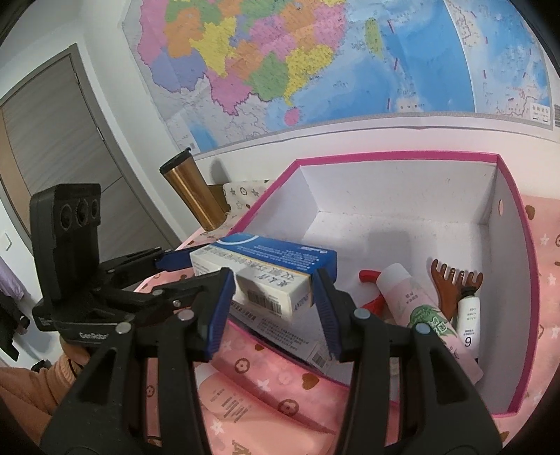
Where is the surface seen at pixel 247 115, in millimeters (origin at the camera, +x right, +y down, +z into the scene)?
(-59, -213, 367)

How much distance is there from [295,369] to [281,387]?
26 millimetres

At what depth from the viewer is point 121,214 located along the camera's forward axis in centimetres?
111.4

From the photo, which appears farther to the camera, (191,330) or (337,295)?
(337,295)

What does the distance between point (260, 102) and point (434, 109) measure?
27.8cm

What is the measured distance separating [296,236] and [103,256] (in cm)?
138.3

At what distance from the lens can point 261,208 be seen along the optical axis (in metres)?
0.274

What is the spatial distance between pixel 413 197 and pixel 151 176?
129.2 centimetres

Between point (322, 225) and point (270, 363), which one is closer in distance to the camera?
point (270, 363)

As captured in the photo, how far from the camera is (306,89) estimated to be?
0.266 metres

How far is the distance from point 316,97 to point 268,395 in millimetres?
380

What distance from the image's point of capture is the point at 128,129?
0.886 metres

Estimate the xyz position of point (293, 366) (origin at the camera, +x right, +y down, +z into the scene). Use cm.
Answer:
(1.6, 14.9, 19.6)

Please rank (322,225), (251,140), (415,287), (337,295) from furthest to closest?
(251,140), (322,225), (415,287), (337,295)

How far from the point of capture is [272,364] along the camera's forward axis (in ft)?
0.677

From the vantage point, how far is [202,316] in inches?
3.02

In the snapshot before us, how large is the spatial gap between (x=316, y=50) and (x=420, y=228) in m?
0.276

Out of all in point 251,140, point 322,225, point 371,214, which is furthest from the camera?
point 251,140

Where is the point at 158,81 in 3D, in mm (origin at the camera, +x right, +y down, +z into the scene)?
(-352, -424, 447)

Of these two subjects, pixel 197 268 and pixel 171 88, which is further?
pixel 171 88

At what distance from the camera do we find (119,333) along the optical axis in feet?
0.188

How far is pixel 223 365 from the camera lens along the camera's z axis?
221 millimetres

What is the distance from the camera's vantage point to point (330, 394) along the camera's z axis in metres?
0.156
